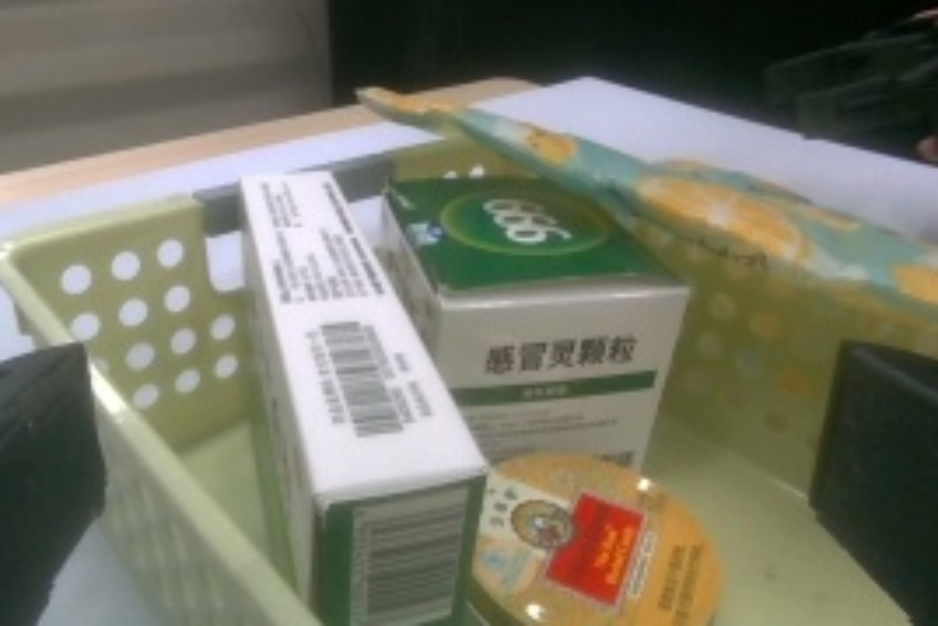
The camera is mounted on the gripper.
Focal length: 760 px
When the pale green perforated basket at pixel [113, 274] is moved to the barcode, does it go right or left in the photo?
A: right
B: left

A

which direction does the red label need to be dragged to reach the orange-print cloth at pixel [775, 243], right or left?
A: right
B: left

A

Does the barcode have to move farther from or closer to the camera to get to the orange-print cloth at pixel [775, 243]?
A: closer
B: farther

B

